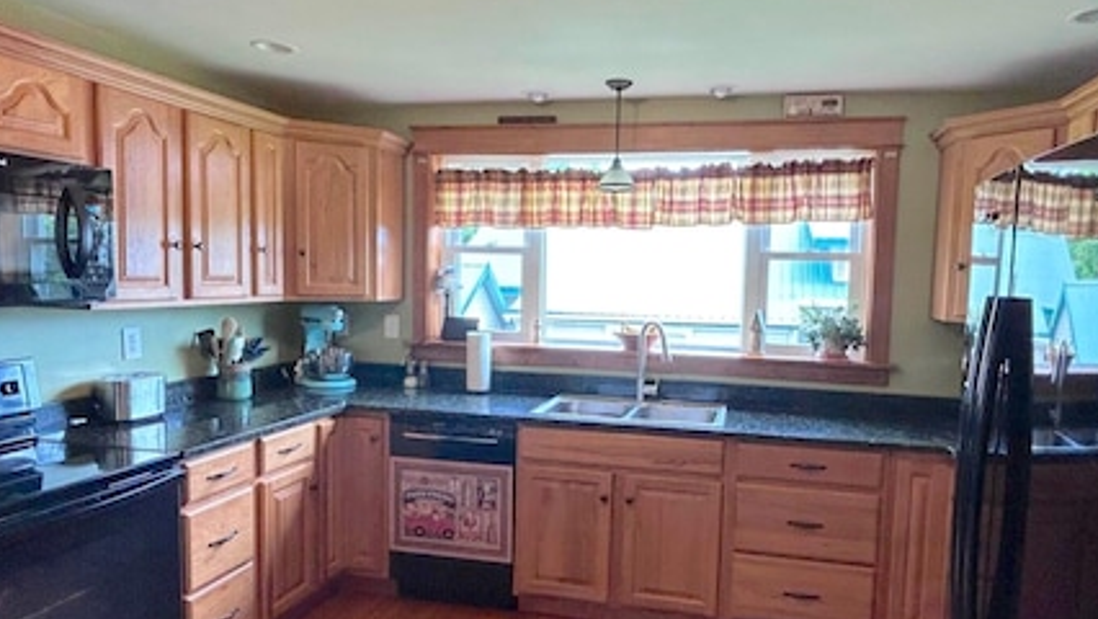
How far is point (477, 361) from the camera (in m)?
3.54
